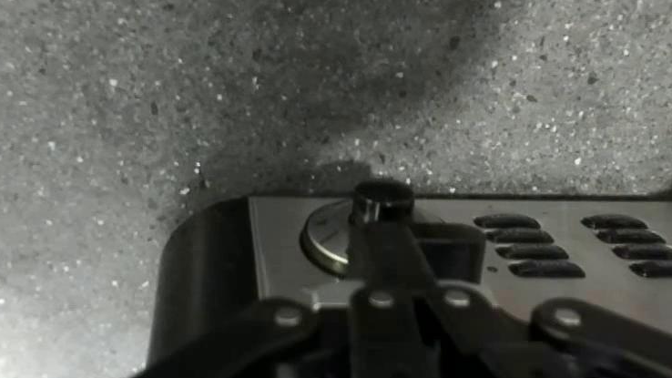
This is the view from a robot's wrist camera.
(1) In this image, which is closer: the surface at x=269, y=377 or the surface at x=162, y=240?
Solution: The surface at x=269, y=377.
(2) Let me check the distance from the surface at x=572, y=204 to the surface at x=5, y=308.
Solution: 9.0 inches.
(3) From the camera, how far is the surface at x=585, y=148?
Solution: 10.9 inches.
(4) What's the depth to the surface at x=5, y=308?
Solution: 10.2 inches.
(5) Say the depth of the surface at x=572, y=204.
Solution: 10.6 inches.
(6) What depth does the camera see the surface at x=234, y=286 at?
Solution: 7.6 inches.
